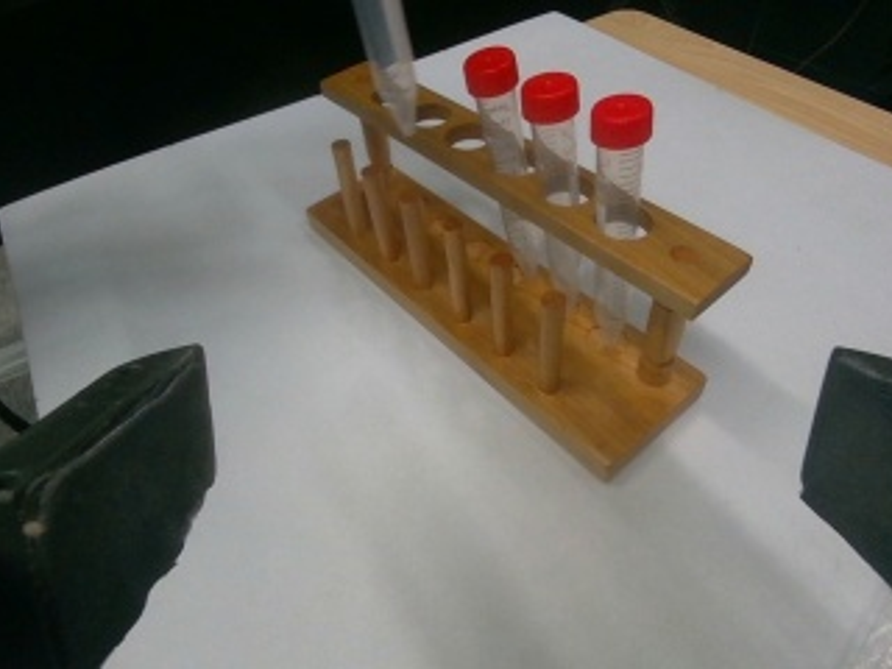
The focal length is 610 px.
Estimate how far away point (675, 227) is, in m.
0.230
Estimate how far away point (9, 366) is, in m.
1.226
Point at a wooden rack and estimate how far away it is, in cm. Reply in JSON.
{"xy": [603, 394], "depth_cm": 26.7}
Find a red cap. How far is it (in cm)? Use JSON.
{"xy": [625, 115], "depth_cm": 20.0}
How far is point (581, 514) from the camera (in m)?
0.247
